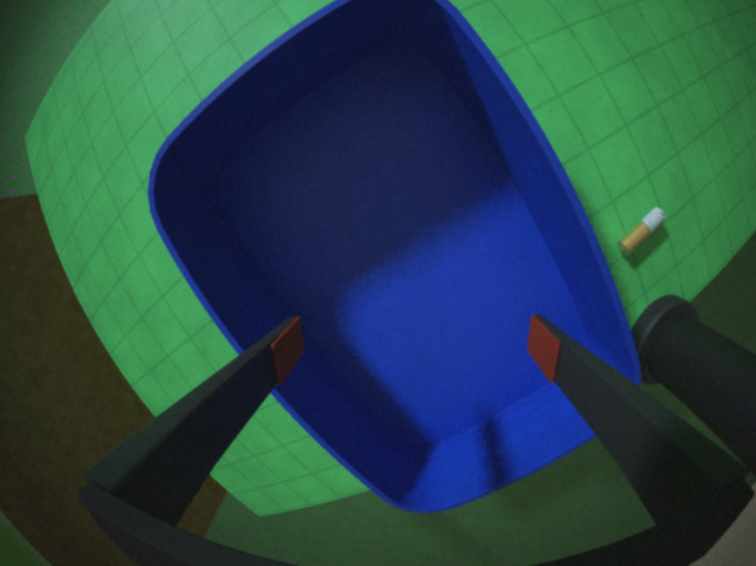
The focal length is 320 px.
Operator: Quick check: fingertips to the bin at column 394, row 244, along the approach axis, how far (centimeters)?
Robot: approximately 8.6 centimeters
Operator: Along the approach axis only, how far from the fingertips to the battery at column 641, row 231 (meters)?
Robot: approximately 0.079 meters
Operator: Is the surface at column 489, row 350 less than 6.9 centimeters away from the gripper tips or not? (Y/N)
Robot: N
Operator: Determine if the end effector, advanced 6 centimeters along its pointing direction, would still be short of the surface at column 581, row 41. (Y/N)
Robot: Y
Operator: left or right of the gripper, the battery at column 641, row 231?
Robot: right
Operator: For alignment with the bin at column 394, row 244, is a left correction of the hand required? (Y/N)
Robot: Y
